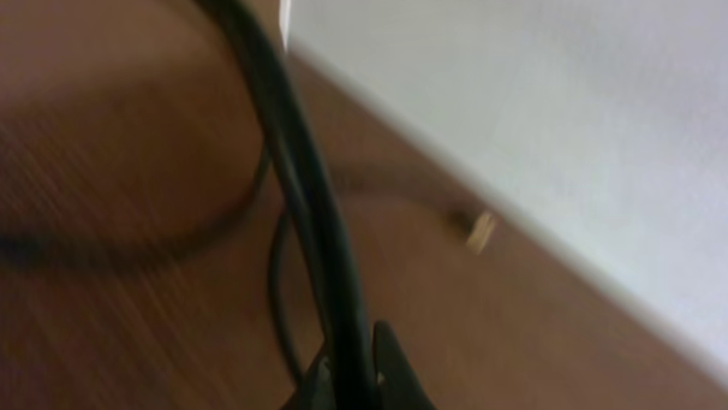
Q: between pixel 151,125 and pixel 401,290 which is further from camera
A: pixel 151,125
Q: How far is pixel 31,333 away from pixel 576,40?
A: 34.6 centimetres
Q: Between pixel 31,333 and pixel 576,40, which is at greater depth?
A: pixel 576,40
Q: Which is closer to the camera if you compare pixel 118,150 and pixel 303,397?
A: pixel 303,397
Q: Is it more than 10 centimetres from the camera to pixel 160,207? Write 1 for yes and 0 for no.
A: 1
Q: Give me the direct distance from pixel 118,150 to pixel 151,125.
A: 3.8 centimetres
